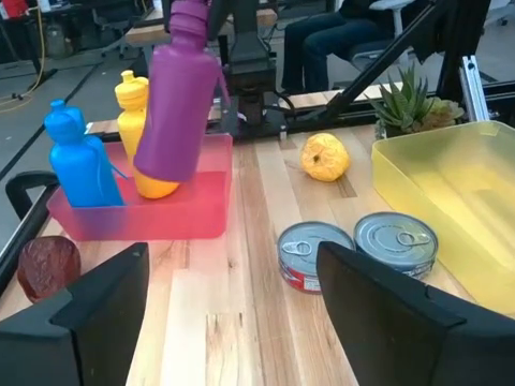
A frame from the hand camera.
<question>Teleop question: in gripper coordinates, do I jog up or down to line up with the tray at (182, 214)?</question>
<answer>down</answer>
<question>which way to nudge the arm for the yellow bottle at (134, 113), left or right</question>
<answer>left</answer>
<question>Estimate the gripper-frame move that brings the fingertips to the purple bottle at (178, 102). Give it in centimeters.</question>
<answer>left: 3.9 centimeters, up: 2.5 centimeters, forward: 25.8 centimeters</answer>
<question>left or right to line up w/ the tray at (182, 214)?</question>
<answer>left</answer>
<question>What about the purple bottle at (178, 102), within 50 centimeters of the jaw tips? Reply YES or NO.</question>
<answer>YES</answer>
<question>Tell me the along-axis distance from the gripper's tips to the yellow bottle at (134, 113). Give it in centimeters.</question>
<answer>40.7 centimeters</answer>
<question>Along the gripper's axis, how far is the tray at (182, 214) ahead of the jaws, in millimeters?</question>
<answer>316 millimeters</answer>
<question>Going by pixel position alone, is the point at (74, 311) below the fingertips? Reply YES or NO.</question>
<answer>YES</answer>
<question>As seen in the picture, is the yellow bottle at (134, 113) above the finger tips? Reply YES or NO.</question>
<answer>YES</answer>
